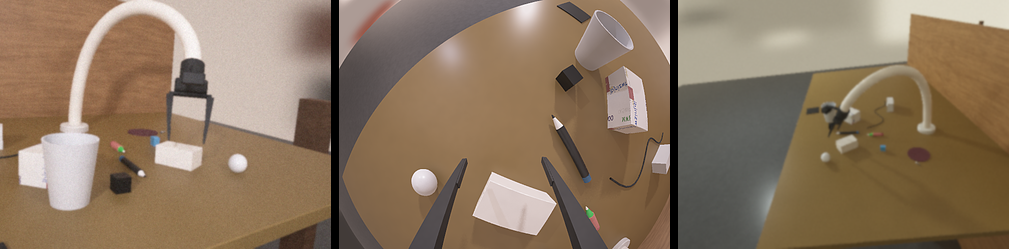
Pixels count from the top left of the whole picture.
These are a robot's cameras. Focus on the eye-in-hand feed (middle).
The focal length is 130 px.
Input: Is the separation between the ball at [424, 182] and the camera under 0.07 meters? Answer yes or no.
Output: No
Input: Is the separation between the cube at [569, 78] and the camera under 0.3 meters? Answer yes or no.
Output: Yes
Input: Is the separation between the box at [514, 205] and the camera under 0.07 meters? Answer yes or no.
Output: No
